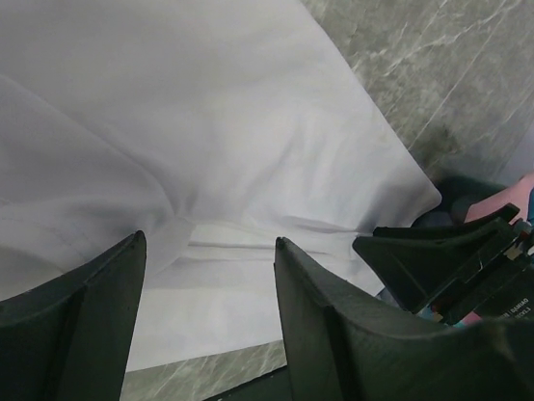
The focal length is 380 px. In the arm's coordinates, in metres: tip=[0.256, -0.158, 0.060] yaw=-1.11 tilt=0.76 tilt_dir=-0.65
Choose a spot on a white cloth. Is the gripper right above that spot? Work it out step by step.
White cloth: pixel (102, 102)
Where the gripper would land: (145, 192)
Offset right in the picture ≈ -0.014 m
Offset up in the picture ≈ 0.047 m
Picture right, in the arm's axes = (cos(yaw), sin(yaw)) = (cos(-1.11), sin(-1.11)) = (0.445, -0.896)
Picture up, in the arm's axes = (-sin(yaw), cos(yaw)) = (0.896, 0.445)
Move = offset right × picture right + offset up × picture up = -0.014 × (0.445, -0.896) + 0.047 × (0.896, 0.445) = (0.036, 0.033) m
Target = tip + move = (0.256, -0.158) + (0.036, 0.033) = (0.292, -0.125) m
Length of the move = √(0.036² + 0.033²) = 0.049 m
Lined up (within 0.02 m)? 0.049 ≥ 0.02, so no
